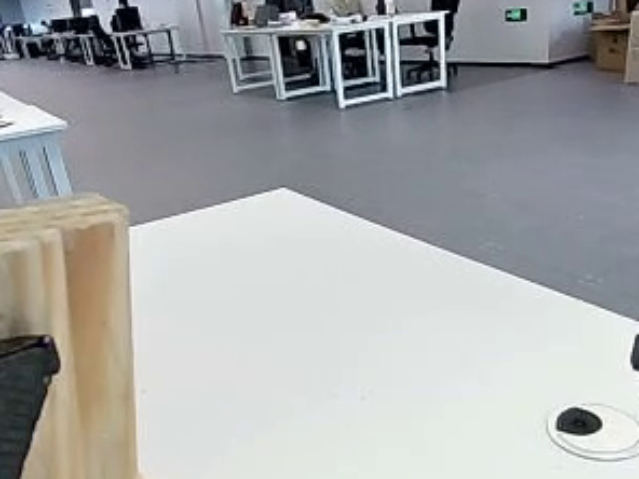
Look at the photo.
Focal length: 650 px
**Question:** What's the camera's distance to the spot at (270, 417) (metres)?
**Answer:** That's 0.44 m.

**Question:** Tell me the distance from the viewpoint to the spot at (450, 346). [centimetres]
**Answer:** It's 50 cm away.

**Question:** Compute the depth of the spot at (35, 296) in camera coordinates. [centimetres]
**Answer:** About 10 cm.

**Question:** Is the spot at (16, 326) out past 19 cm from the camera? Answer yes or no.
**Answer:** no

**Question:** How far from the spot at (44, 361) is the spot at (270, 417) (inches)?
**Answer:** ~14 in

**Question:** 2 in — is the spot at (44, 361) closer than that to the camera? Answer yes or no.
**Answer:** no

